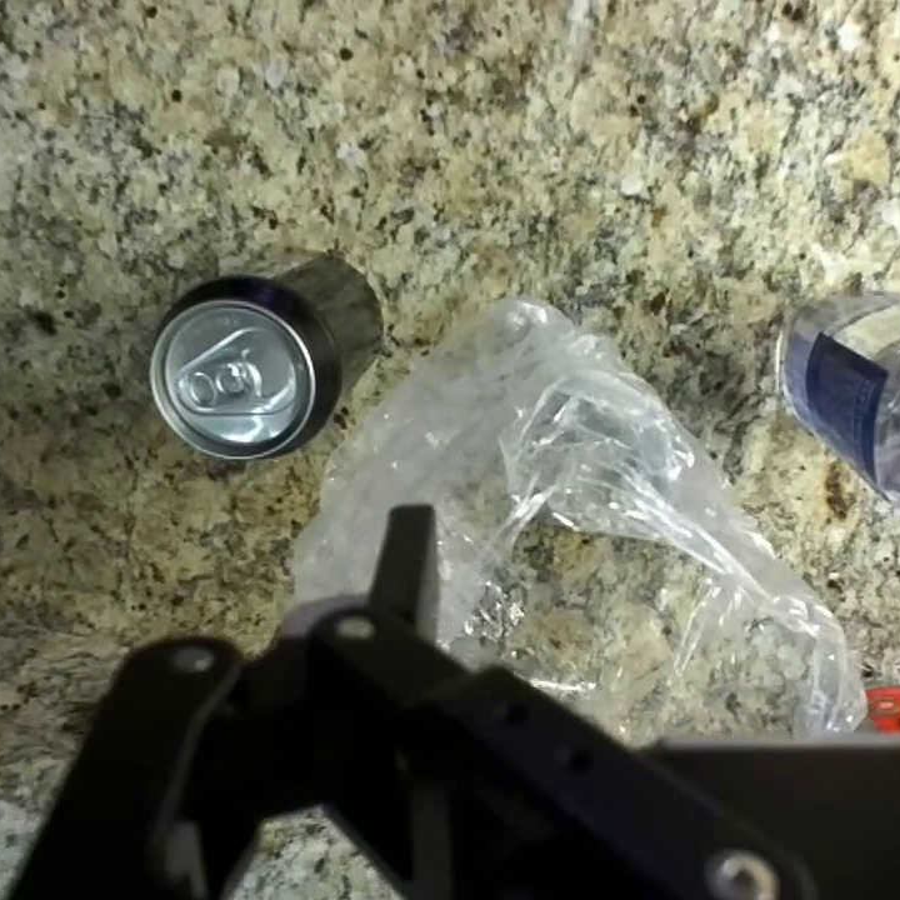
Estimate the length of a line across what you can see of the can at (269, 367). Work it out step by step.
Physical span: about 6.0 cm
Edges: (249, 275), (288, 452)
Apparent span = sqrt((288 - 249)^2 + (452 - 275)^2) = 181 px
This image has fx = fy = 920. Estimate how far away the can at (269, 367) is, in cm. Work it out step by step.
Depth = focal length * physical span / apparent span = 920 * 6.0 / 181 = 30.5 cm
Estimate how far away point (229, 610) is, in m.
0.461
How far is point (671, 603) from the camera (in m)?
0.458
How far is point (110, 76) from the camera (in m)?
0.388
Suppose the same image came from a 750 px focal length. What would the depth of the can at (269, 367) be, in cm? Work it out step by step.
Depth = focal length * physical span / apparent span = 750 * 6.0 / 181 = 24.9 cm
